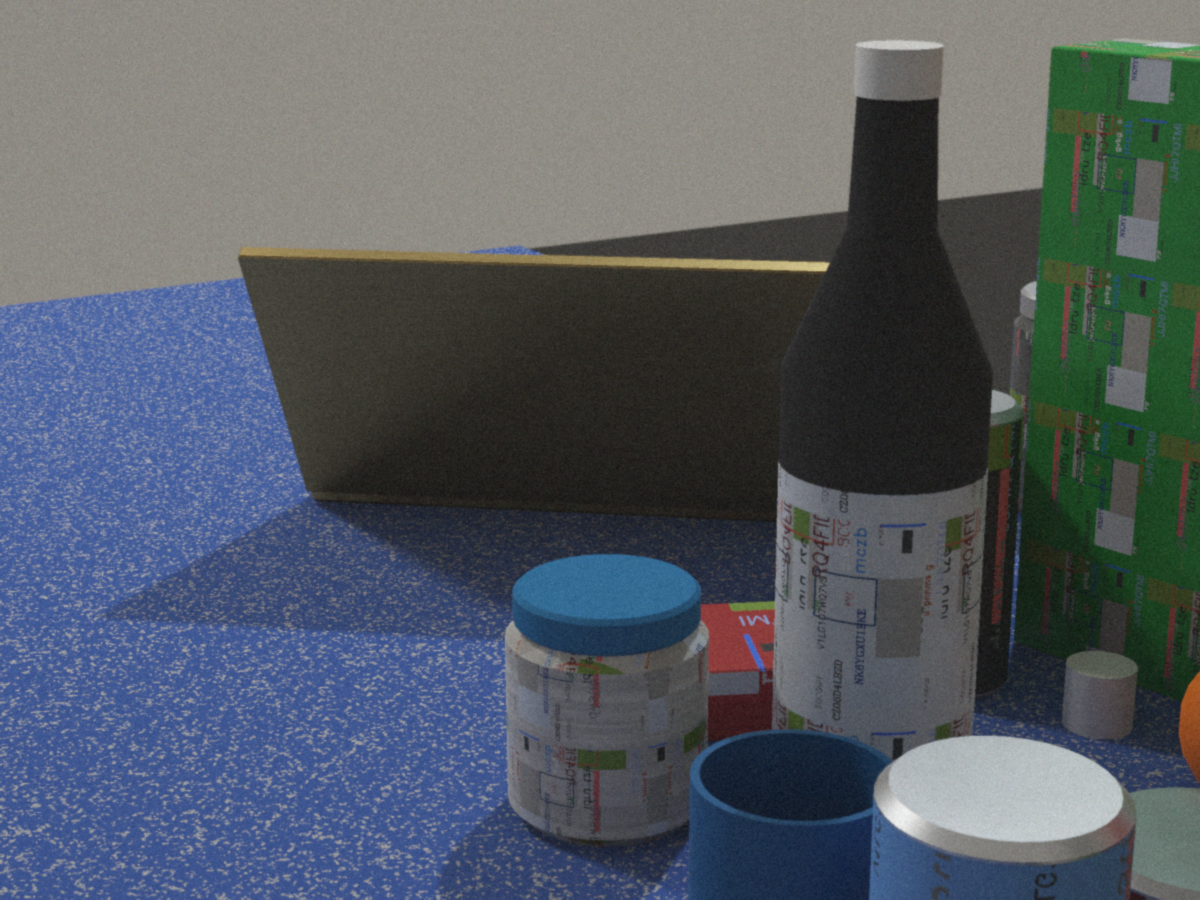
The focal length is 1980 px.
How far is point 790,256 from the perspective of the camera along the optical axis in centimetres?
549.9

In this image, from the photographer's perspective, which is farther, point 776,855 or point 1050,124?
point 1050,124

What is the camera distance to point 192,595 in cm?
101.1

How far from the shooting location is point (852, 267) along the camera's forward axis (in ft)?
2.270

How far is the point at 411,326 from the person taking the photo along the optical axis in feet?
3.389

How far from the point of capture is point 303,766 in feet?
2.709

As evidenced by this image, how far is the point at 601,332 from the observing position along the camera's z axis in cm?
101.9

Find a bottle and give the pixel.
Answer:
[884,447]

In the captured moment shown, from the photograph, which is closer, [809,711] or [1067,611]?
[809,711]

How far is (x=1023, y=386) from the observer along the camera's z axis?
43.25 inches

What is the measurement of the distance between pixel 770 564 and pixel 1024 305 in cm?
20.6

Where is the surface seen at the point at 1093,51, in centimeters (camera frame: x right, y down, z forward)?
(21.2, -17.1, 85.1)

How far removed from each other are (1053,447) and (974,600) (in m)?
0.206

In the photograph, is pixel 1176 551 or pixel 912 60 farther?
pixel 1176 551

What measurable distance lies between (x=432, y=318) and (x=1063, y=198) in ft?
1.085

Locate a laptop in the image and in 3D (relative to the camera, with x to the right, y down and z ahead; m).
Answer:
(532, 378), at (-0.036, -0.038, 1.052)

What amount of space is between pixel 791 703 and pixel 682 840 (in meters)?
0.074

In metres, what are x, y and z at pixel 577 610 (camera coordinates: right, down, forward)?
(-0.008, 0.060, 0.739)

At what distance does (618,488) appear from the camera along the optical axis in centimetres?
111.2
